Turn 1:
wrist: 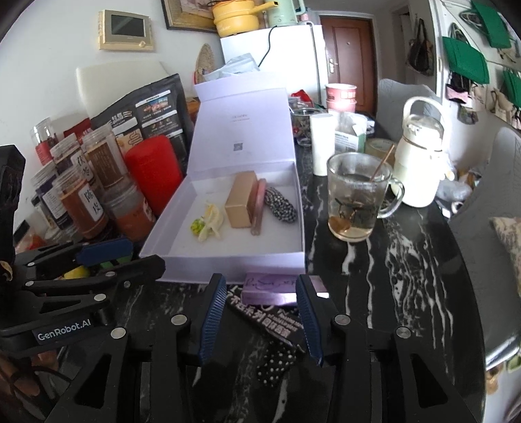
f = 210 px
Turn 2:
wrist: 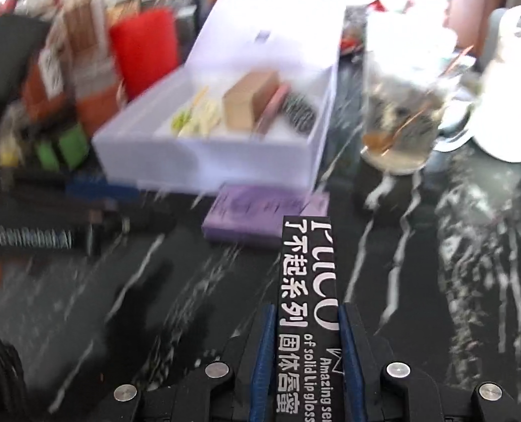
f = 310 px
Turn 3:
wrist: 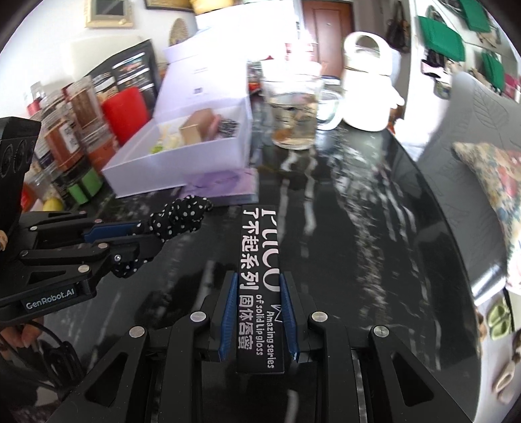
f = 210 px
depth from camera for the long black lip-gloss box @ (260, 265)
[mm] 122 mm
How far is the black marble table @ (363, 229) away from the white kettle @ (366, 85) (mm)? 263 mm
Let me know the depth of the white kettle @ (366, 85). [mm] 271 mm
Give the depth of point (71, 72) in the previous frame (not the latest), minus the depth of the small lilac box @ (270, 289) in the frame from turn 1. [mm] 117 mm
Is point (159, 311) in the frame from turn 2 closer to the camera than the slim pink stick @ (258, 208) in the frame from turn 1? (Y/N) Y
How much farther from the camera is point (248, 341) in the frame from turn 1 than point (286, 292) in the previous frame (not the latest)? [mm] 78 mm
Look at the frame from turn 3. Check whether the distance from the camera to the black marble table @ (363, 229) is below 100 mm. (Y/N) N
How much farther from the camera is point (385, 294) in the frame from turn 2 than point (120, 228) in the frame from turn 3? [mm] 52 mm
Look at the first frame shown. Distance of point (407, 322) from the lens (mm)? 177 mm
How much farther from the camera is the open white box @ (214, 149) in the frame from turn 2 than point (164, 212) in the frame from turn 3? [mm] 98 mm
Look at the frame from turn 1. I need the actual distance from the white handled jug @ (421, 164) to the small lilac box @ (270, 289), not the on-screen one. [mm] 303 mm
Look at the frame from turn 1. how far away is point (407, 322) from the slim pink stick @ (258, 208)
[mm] 280 mm
